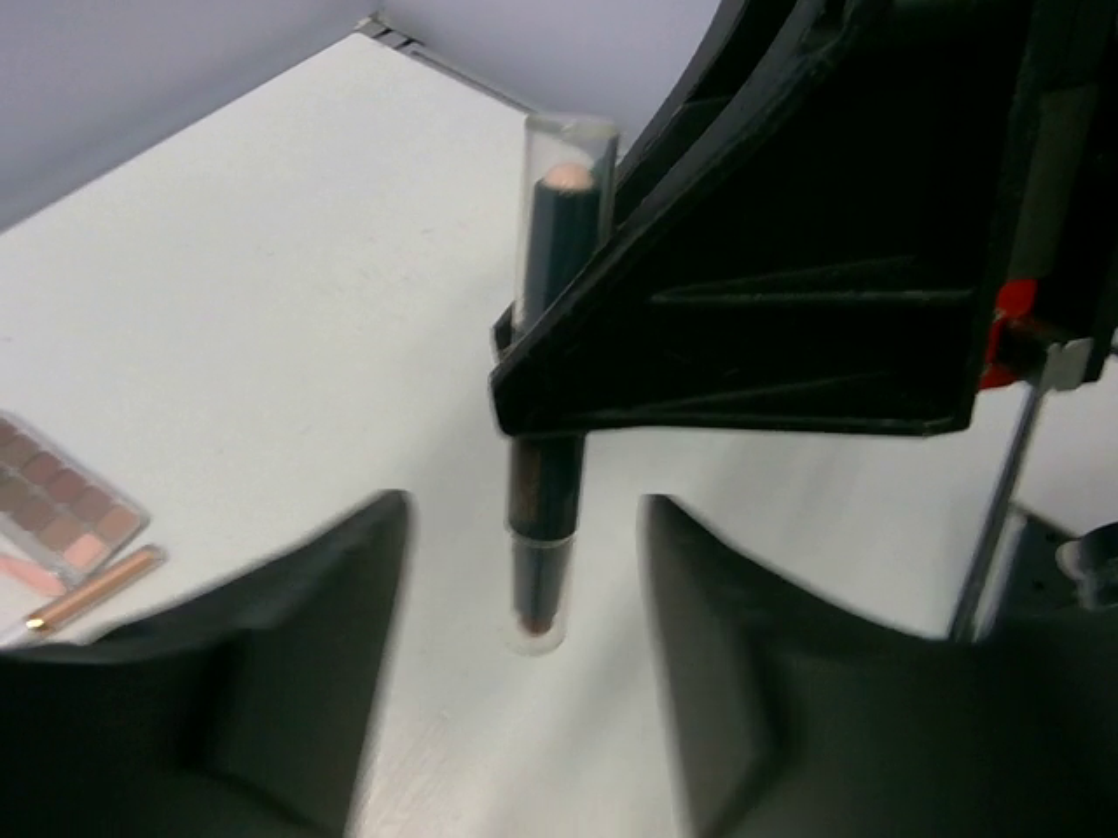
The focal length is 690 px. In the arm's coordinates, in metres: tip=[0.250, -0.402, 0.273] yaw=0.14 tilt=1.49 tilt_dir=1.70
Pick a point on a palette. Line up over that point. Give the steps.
Palette: pixel (63, 515)
Going straight down, the gripper lands at: (526, 507)
Gap right in the picture ≈ -0.252 m
Gap up in the picture ≈ 0.107 m
Picture right, in the arm's axes = (cos(yaw), sin(yaw)) = (cos(0.14), sin(0.14)) = (0.990, 0.140)
Picture up, in the arm's axes = (-sin(yaw), cos(yaw)) = (-0.140, 0.990)
Move = gap right × picture right + gap up × picture up = -0.252 × (0.990, 0.140) + 0.107 × (-0.140, 0.990) = (-0.264, 0.071) m
New position = tip + move = (0.250, -0.402) + (-0.264, 0.071) = (-0.014, -0.331) m
Length of the move = √((-0.264)² + 0.071²) = 0.273 m
Lined up before moving (within 0.02 m)? 0.273 ≥ 0.02, so no
